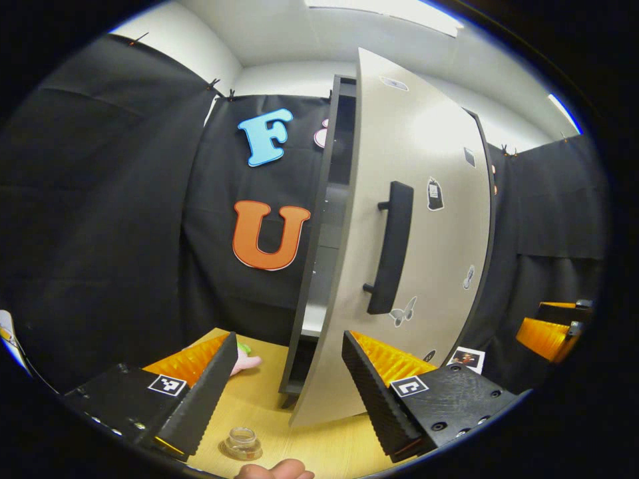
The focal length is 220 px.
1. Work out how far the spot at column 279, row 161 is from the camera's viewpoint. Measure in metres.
0.834 metres
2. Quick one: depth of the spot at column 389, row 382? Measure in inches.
3.0 inches
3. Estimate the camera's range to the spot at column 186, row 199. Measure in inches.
29.6 inches
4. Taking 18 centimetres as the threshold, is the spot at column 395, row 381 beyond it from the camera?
no
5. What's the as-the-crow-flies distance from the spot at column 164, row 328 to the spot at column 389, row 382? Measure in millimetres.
971 millimetres
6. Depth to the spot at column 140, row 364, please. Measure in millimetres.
502 millimetres
